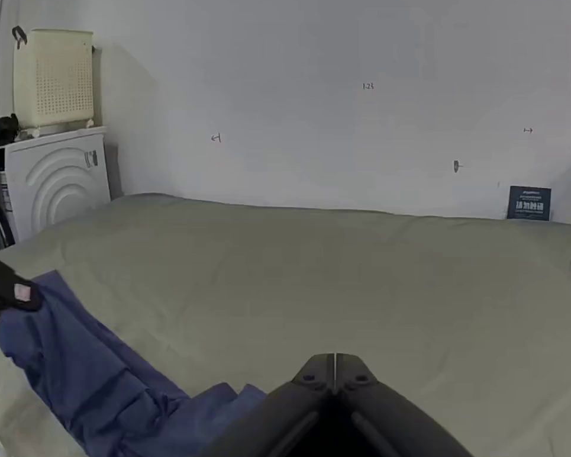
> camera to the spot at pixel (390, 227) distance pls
1.0 m
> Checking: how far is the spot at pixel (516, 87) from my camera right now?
0.9 m
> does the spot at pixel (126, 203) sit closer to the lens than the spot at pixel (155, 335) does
no
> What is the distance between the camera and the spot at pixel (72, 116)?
1.4 m
